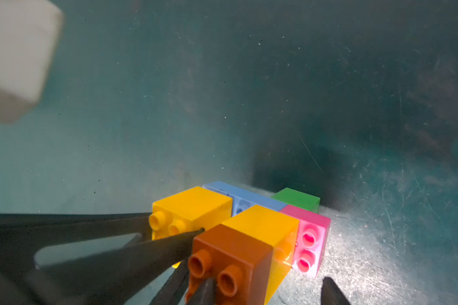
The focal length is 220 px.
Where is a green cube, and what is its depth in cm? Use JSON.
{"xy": [304, 198], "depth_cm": 16.1}
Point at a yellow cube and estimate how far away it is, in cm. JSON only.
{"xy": [196, 208], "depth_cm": 11.8}
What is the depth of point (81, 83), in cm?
28.4
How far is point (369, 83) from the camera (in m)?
0.16
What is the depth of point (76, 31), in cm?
27.7
